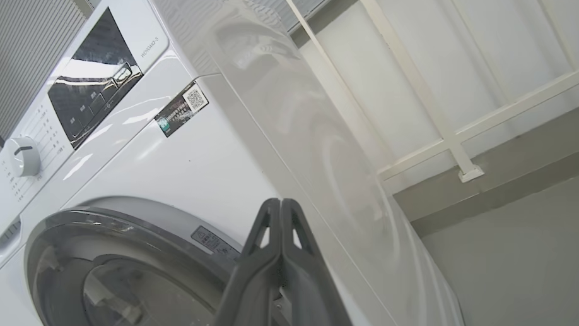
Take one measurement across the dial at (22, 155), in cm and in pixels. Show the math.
Actual span ≈ 5.5 cm
Edge pixels: (18, 137), (28, 175)
Span in the image = sqrt((28 - 18)^2 + (175 - 137)^2) = 39 px
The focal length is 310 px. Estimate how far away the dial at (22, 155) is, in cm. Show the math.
Depth = focal length * actual span / span in the image = 310 * 5.5 / 39 = 43.7 cm
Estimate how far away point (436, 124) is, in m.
0.99
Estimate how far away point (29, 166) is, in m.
0.41
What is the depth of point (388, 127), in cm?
108.3
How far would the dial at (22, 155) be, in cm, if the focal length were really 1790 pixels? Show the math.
Depth = focal length * actual span / span in the image = 1790 * 5.5 / 39 = 252.4 cm
